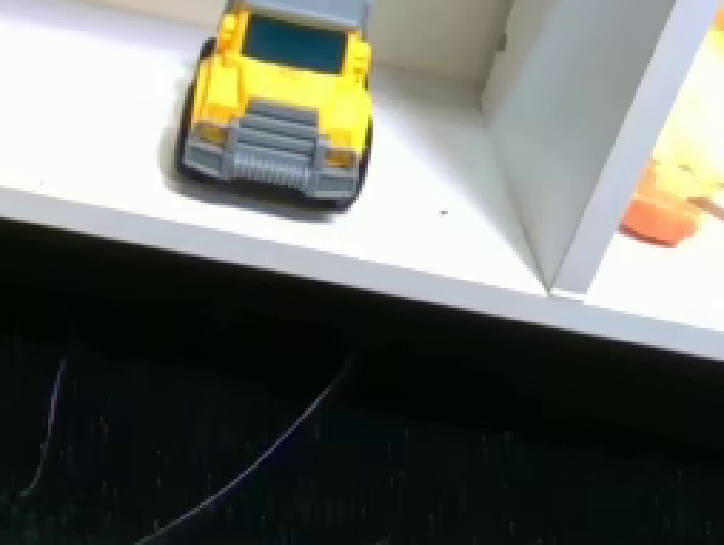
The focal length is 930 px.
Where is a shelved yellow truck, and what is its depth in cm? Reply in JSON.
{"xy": [277, 124], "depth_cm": 27.9}
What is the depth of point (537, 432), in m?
0.405
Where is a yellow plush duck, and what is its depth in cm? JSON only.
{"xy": [719, 132], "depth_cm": 34.4}
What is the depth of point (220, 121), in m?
0.282
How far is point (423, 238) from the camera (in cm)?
31.4
